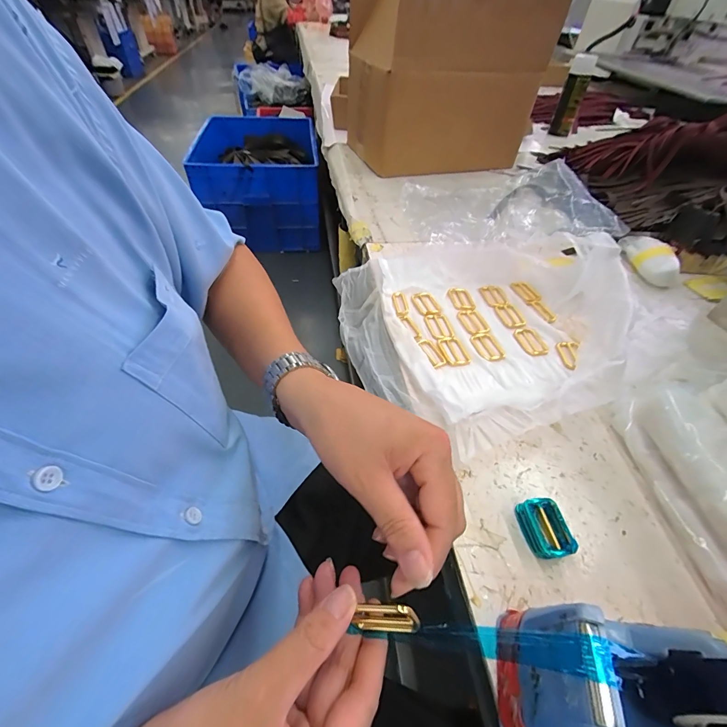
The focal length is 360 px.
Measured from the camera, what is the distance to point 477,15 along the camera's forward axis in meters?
0.578

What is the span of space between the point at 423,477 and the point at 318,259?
186.0 cm

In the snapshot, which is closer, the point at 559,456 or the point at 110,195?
the point at 110,195

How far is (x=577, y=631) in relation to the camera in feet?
0.602

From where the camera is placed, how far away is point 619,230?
1.965 ft

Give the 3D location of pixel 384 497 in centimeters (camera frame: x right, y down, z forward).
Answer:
(1.3, 8.2, 21.8)

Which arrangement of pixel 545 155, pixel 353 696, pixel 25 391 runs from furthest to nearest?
1. pixel 545 155
2. pixel 353 696
3. pixel 25 391

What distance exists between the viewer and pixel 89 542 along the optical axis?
17.5 centimetres

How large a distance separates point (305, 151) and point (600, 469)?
7.817 ft

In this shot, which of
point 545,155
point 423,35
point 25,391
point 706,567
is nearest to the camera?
point 25,391

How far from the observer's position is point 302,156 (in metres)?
2.137

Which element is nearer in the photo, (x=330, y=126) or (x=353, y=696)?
(x=353, y=696)

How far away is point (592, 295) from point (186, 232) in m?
0.511

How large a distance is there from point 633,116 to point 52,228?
1.669 meters

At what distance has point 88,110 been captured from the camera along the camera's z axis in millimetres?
194

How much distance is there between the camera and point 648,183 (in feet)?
2.422

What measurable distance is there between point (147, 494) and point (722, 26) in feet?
8.520

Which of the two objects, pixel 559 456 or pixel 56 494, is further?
pixel 559 456

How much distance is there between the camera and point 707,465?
279 mm

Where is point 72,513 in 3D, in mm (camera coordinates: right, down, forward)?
(-137, 70, 168)

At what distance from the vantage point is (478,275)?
1.739 feet

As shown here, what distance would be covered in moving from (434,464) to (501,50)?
0.783 meters

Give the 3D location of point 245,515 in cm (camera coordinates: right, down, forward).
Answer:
(-8.5, 11.0, 25.7)
